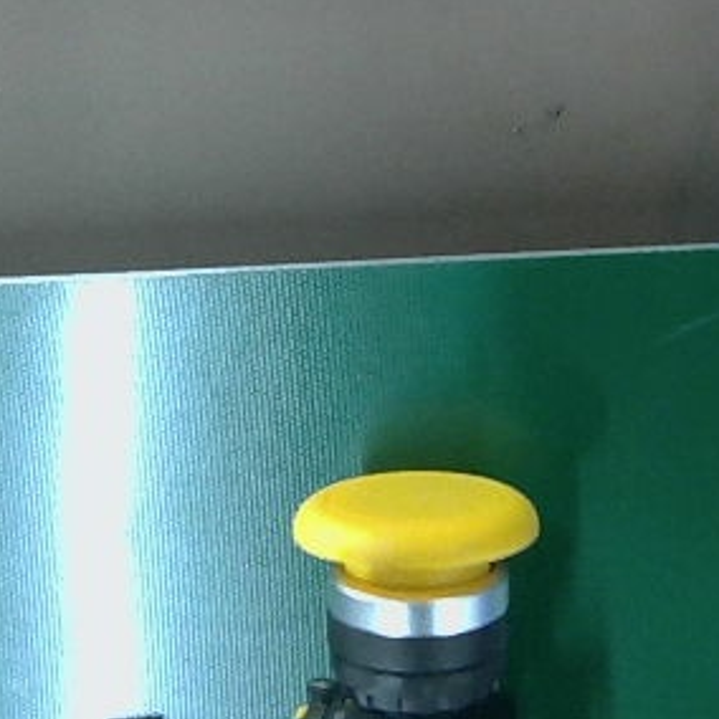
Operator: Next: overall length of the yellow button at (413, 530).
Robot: Approx. 40 millimeters.
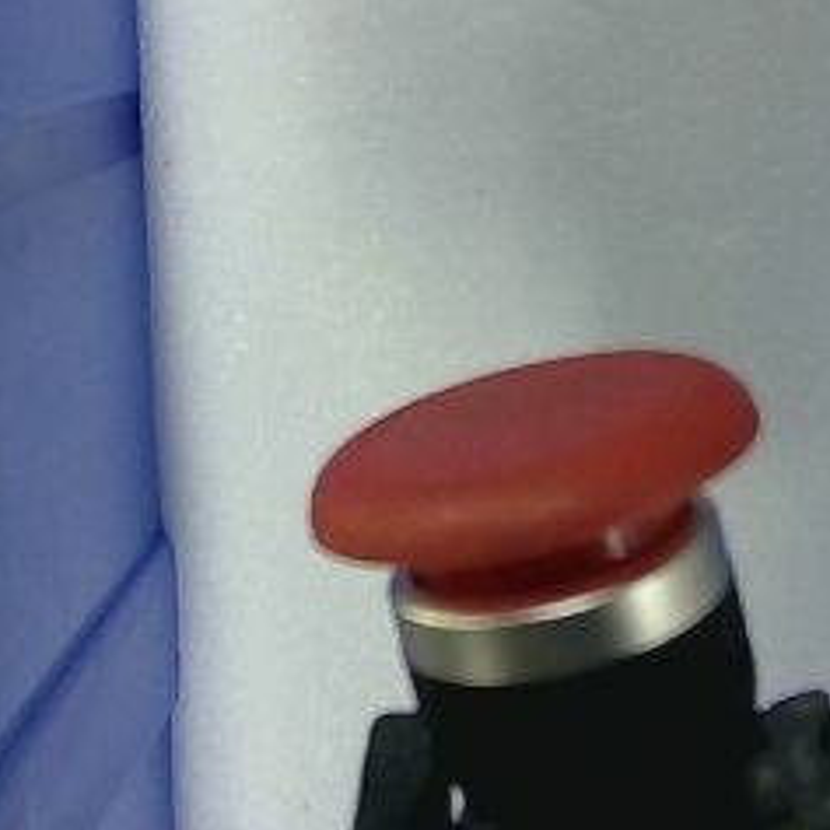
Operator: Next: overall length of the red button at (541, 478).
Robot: Approx. 45 millimeters.
